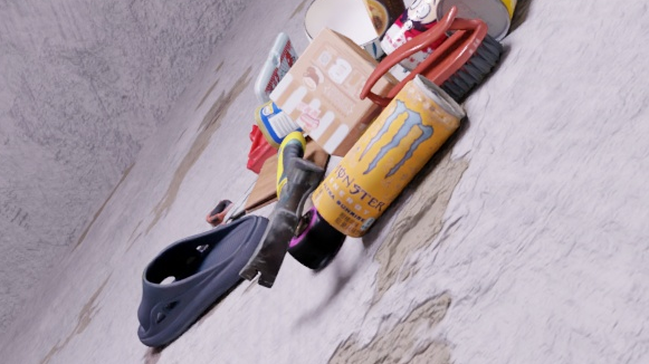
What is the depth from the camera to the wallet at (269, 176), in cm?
120.0
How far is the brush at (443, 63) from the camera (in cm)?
93.1
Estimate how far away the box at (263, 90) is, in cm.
147.2
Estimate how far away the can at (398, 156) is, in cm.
88.8
